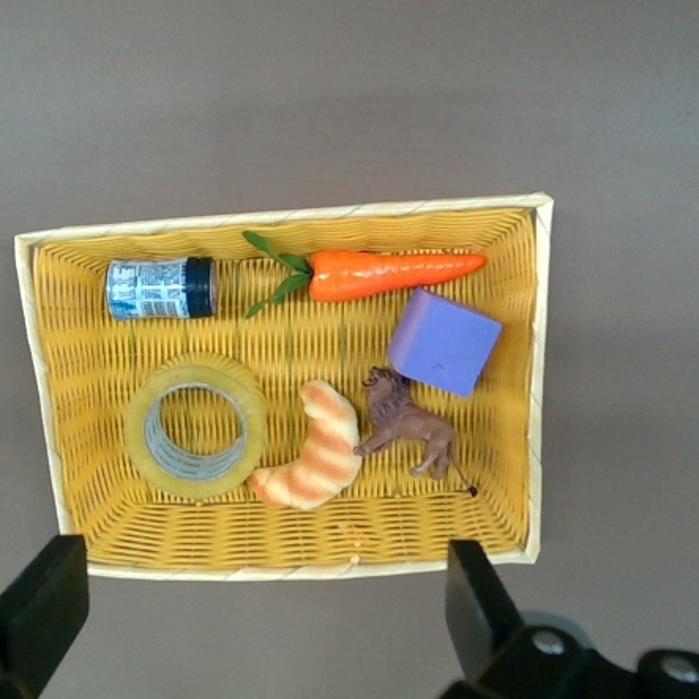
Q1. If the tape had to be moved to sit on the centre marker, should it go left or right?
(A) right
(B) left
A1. A

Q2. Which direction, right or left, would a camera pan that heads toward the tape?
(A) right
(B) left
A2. B

